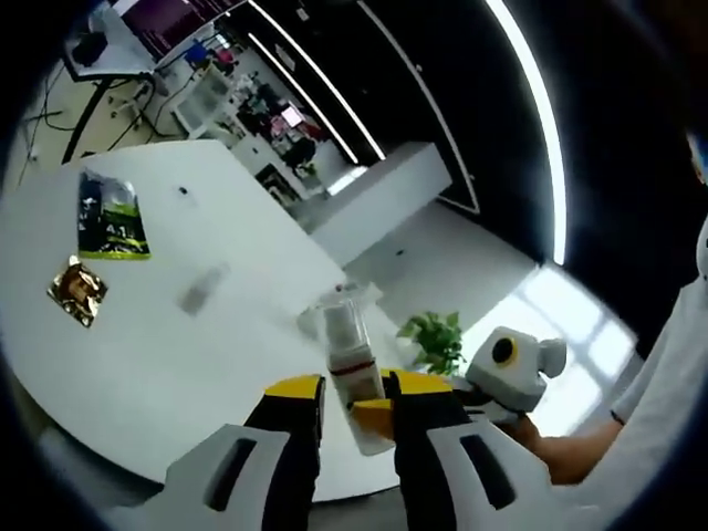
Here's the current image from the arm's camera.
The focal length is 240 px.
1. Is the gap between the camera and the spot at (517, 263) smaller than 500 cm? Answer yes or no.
yes
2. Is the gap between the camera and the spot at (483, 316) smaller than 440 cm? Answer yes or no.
yes
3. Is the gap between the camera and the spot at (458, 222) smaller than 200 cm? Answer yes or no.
no
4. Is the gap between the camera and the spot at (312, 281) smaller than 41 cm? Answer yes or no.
no
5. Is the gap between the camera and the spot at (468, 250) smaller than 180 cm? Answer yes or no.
no
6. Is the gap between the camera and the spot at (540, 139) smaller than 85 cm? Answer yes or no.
no
